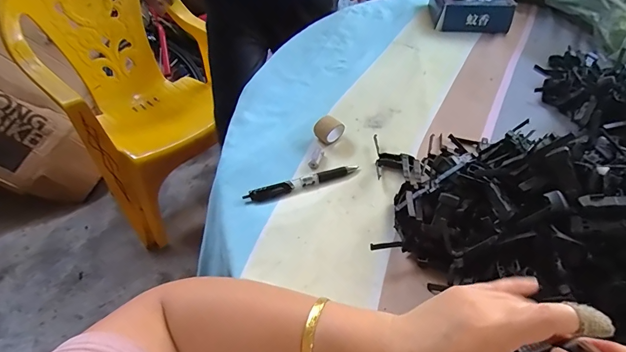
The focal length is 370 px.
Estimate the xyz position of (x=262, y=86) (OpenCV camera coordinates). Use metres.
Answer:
(-0.082, -0.146, 0.608)

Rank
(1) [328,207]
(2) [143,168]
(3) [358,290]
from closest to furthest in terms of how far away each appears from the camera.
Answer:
(3) [358,290], (1) [328,207], (2) [143,168]

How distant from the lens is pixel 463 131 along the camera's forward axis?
52.9 centimetres

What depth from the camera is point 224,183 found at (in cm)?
46.7

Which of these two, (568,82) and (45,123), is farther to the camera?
(45,123)

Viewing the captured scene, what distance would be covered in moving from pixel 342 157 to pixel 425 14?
506 millimetres

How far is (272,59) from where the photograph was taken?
2.222ft

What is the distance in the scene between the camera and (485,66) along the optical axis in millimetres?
659

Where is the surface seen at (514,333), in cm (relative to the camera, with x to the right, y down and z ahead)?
(11.9, 9.3, 21.0)

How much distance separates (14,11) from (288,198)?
121.8 centimetres

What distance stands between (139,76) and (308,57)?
3.568ft

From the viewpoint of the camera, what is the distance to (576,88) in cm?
55.8

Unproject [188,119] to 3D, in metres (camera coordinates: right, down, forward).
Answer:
(-0.449, -0.203, 1.360)

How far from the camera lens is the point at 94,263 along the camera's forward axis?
4.527 ft

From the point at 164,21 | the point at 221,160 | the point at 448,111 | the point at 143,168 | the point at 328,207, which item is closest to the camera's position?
the point at 328,207

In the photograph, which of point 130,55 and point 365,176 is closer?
point 365,176

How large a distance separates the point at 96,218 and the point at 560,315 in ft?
5.501

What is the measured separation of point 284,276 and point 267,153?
183 millimetres

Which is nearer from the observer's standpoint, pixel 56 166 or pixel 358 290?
pixel 358 290

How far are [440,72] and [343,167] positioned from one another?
305 mm

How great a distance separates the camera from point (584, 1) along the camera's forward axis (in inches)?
27.89

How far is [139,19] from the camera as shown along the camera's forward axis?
1451mm

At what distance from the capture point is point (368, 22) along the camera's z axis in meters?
0.778
